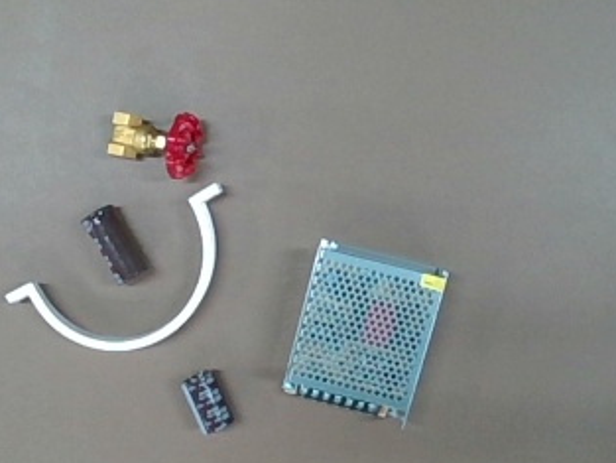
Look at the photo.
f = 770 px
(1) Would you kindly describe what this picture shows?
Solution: A brass valve with a red handle, a curved white handle-like piece, two dark cylindrical capacitors and a perforated metal power supply lie spread out on a plain grey-brown surface.
(2) What depth does the camera see the capacitor at (113, 243) at, in centimeters?
Solution: 60.2
(3) What is the depth value of point (569, 442), in centimeters?
Solution: 64.7
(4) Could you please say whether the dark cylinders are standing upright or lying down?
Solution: They are lying on their sides.
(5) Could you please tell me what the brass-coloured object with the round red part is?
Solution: A valve with a handwheel
